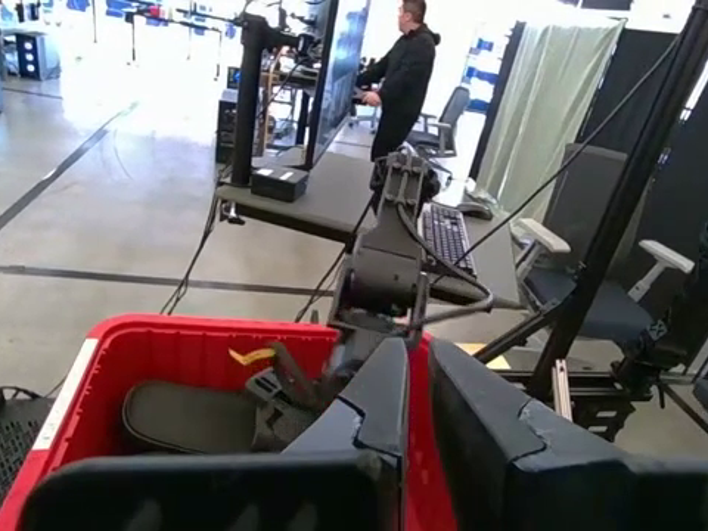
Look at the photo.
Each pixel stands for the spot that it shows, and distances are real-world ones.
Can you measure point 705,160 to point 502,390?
313.8 centimetres
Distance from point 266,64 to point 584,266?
84.6 centimetres
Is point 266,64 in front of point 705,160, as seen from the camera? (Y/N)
Y
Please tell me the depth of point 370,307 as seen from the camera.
43.3 centimetres
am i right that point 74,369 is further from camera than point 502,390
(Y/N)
Y
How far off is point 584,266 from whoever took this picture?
77.7 centimetres
